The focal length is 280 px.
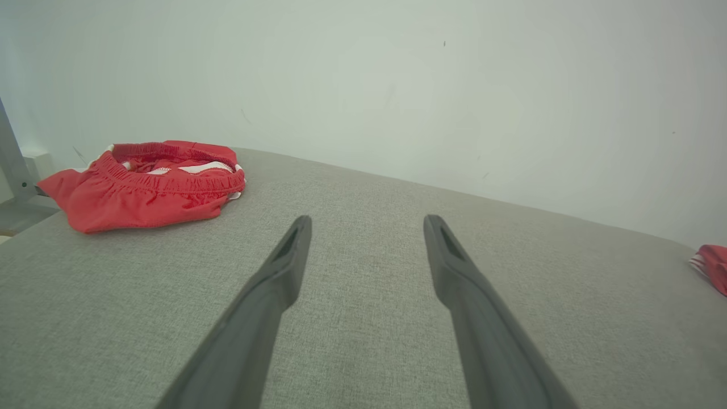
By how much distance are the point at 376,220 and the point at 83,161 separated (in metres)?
0.891

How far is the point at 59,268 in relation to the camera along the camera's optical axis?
0.720ft

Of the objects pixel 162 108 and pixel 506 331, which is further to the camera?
pixel 162 108

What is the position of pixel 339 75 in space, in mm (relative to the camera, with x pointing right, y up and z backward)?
(-52, 299, -586)

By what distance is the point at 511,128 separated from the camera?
0.610 meters

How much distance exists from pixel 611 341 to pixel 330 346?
263mm

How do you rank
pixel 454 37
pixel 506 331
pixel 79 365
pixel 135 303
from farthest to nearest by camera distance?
pixel 454 37 > pixel 135 303 > pixel 79 365 > pixel 506 331

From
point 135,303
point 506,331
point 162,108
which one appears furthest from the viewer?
point 162,108

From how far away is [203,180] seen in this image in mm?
305

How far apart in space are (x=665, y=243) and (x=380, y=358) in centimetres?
62.1

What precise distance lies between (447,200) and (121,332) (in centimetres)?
41.4

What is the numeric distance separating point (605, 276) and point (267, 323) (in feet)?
1.386

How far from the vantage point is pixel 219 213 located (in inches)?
11.83

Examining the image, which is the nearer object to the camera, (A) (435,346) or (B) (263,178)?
(A) (435,346)

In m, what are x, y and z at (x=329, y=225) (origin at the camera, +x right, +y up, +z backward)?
(-0.041, -0.011, -0.317)

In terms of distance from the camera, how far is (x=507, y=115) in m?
0.599

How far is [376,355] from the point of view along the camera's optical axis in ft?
0.667

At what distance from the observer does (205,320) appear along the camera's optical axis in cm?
20.3

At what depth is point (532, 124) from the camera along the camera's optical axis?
604 millimetres

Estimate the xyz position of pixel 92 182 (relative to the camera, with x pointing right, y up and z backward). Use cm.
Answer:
(-28.8, 3.5, -28.1)

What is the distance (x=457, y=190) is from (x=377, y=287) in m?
0.502

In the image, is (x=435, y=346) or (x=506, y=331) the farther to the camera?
(x=435, y=346)

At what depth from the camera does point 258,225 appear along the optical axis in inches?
11.71
